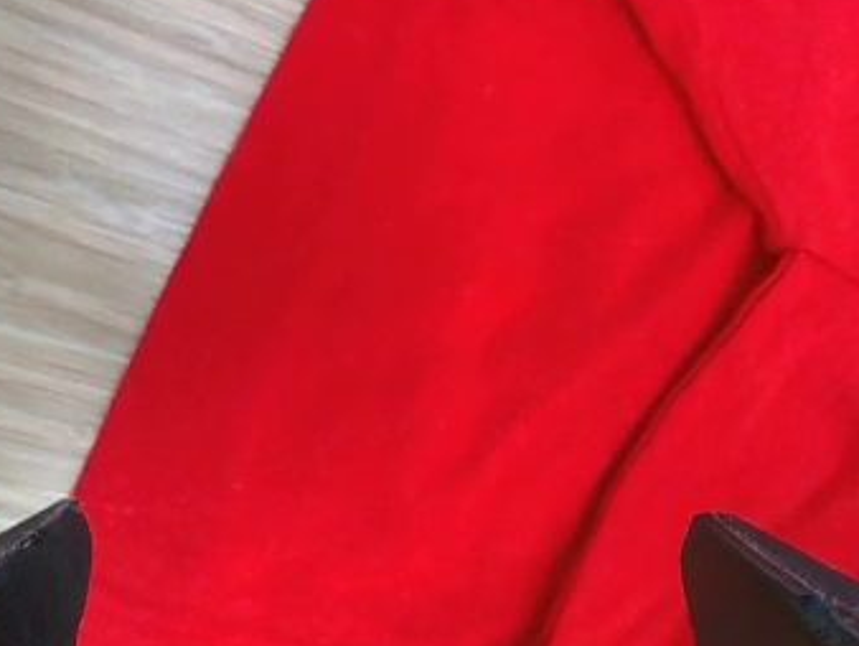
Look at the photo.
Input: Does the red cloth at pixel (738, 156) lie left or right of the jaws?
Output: right
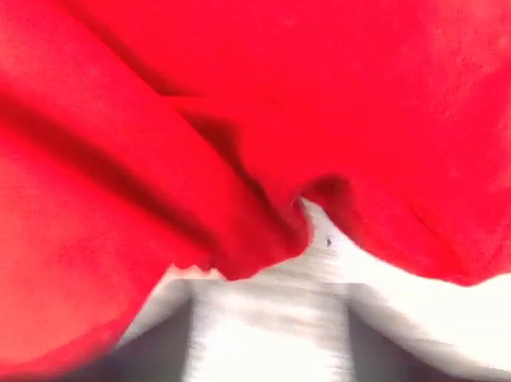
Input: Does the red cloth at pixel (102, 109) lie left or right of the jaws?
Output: left
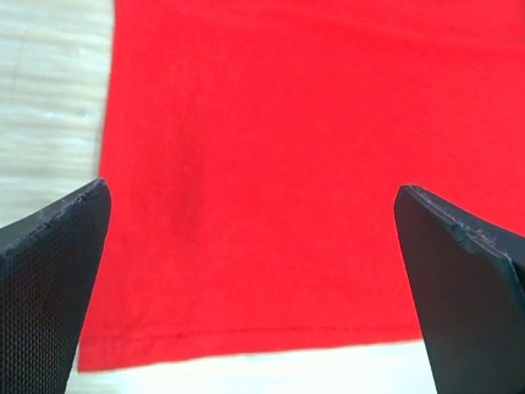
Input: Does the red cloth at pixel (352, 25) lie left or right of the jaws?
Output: right
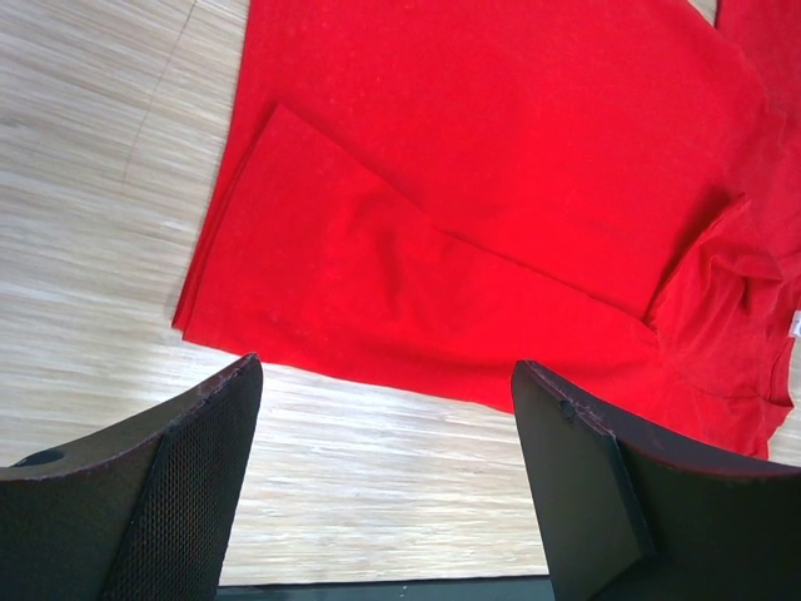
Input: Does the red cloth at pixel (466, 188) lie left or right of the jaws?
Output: right
